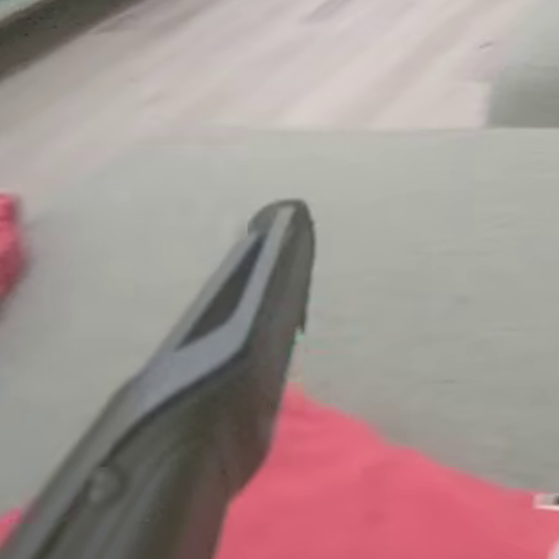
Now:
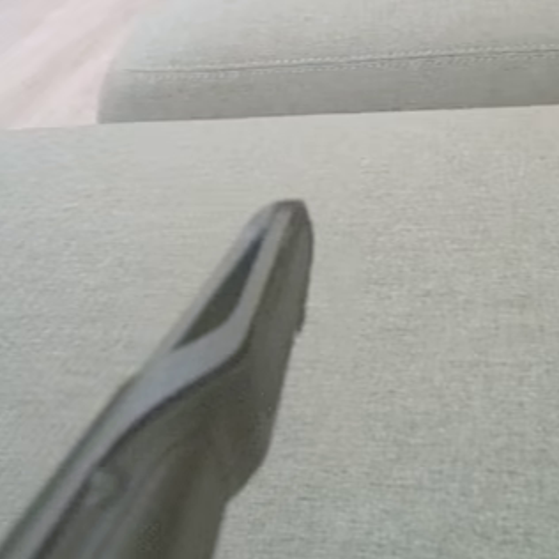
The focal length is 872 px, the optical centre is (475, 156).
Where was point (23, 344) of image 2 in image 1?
[450, 416]
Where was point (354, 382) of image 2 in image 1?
out of view
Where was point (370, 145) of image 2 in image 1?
out of view
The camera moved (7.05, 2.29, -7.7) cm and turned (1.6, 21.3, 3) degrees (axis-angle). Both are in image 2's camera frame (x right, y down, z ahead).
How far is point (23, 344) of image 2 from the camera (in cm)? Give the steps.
Match in image 1: (450, 416)
Lens distortion: small
With the camera's turn undone = (450, 416) rotated by (-1.6, -21.3, -3) degrees = (121, 476)
Parallax in y = 476 - 344 = 132 px
Pixels from centre = 476 - 156 = 320 px
Depth = (focal length · move down - pixels from centre · move ahead) / parallax = (872 · 2.29 - 320 · (-7.7)) / 132 = (1996.88 - (-2464)) / 132 = 4460.88 / 132 = 33.8 cm
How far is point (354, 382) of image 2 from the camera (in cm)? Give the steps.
Match in image 1: out of view, so can't triangulate
Depth by eye ≈ 30.0 cm
